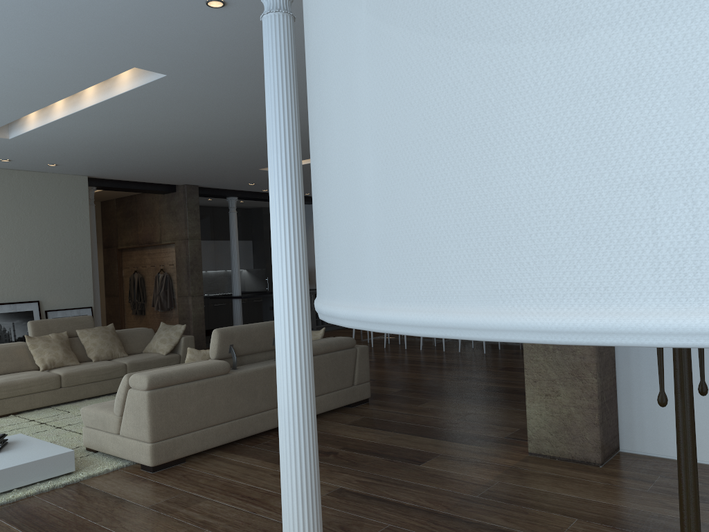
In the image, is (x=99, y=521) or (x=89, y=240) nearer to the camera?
(x=99, y=521)

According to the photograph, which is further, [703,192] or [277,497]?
[277,497]

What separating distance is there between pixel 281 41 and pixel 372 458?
117 inches

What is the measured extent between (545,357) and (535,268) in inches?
165

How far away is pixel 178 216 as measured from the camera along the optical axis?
11.0 metres

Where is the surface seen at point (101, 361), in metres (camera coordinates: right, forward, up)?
(-3.11, 7.56, -1.17)

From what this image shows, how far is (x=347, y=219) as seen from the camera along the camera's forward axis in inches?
17.4

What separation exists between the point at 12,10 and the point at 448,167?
13.5 ft

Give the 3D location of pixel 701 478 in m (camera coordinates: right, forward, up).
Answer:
(2.14, 3.78, -1.31)

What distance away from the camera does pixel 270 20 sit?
2.86 metres

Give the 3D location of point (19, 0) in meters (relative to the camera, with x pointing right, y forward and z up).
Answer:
(-1.89, 3.47, 1.50)

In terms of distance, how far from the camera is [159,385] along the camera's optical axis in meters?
4.44

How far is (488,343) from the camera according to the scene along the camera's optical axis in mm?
10317

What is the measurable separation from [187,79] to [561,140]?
514cm

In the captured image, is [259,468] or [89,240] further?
[89,240]

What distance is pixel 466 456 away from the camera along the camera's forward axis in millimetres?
4430

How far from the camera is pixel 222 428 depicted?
15.9 feet

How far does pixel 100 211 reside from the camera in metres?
12.6

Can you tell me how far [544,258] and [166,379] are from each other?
4.49 meters

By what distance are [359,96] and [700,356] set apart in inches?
17.2

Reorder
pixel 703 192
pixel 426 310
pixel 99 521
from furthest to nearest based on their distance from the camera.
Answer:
pixel 99 521, pixel 426 310, pixel 703 192

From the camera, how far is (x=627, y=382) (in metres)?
4.33

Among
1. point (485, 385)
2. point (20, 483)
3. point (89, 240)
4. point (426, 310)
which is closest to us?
point (426, 310)
